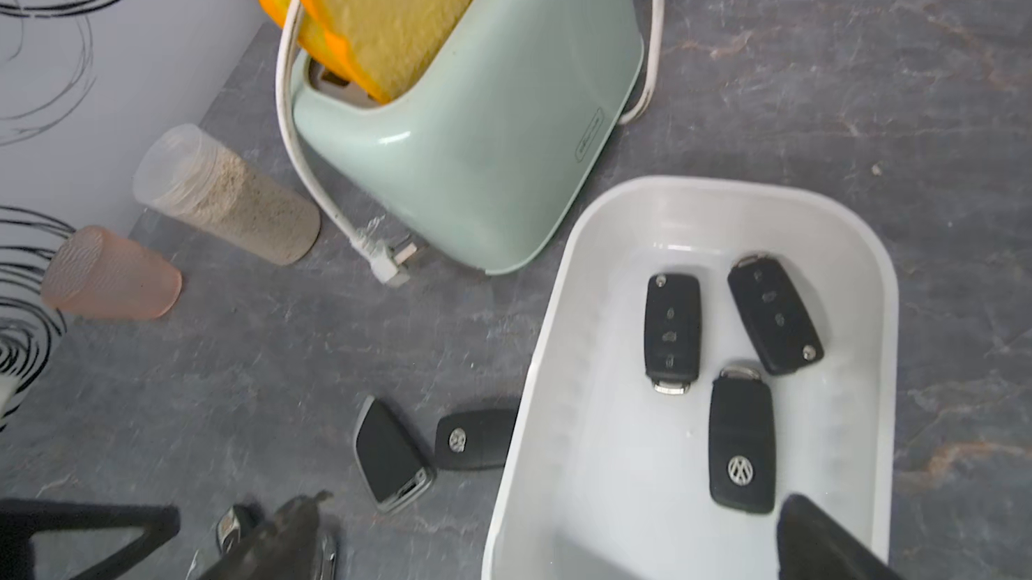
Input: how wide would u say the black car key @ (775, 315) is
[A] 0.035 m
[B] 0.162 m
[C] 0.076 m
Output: A
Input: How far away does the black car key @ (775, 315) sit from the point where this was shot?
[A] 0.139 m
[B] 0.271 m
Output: B
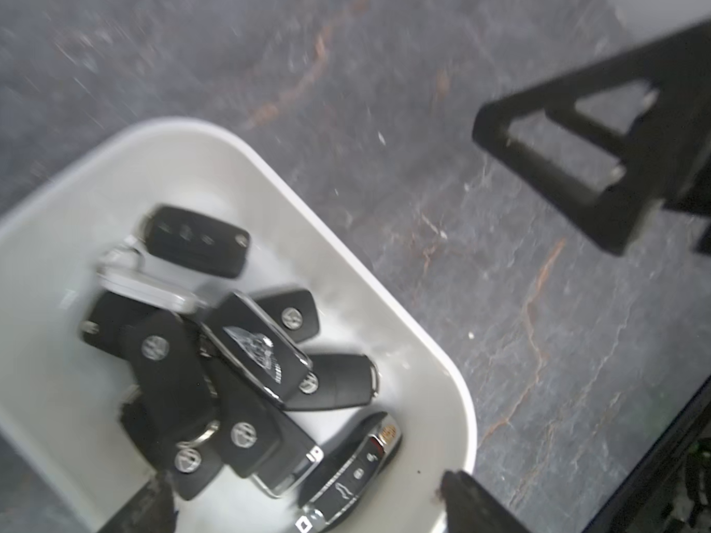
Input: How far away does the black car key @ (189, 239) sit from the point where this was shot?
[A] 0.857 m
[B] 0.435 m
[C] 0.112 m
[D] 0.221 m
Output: D
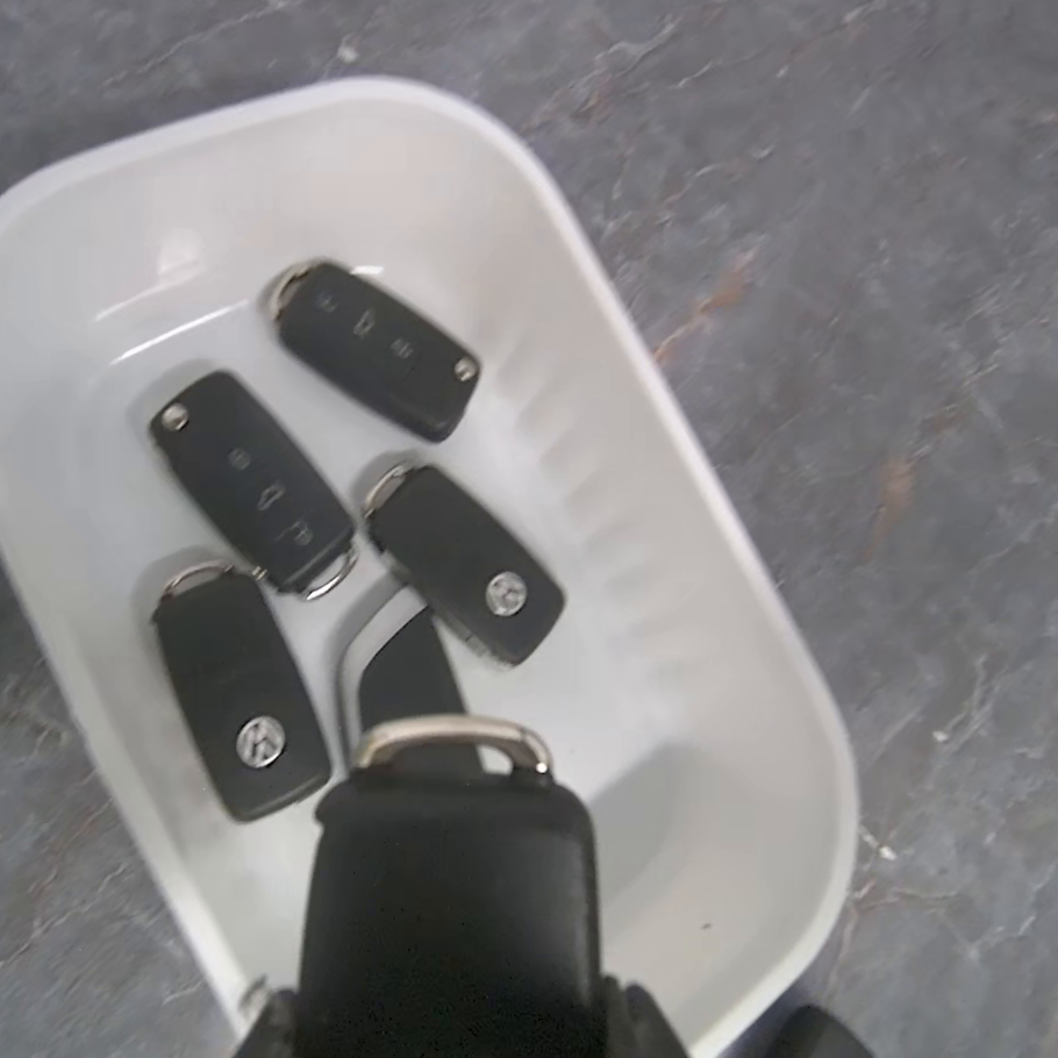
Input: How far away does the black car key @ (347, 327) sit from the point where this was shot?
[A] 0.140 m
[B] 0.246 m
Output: B
